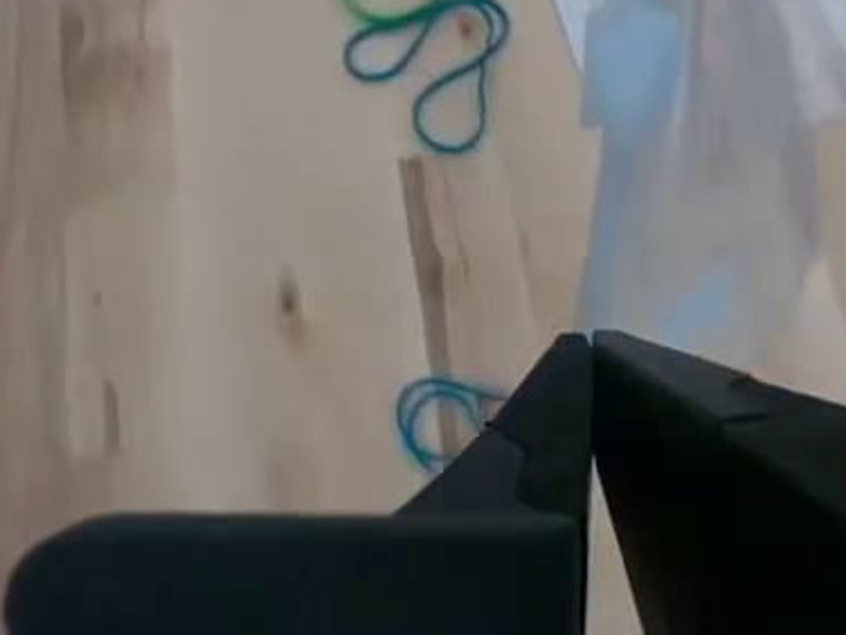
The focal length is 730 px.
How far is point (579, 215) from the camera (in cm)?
31.1
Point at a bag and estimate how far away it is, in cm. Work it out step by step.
Pixel: (709, 140)
Edge pixels: (585, 62), (843, 115)
Span in pixels = sqrt((843 - 585)**2 + (115 - 62)**2) = 263 px
Real span ~ 12.3 cm
Distance = focal length * real span / span in pixels = 730 * 12.3 / 263 = 34.1 cm
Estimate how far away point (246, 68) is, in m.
0.315
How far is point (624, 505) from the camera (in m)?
0.076
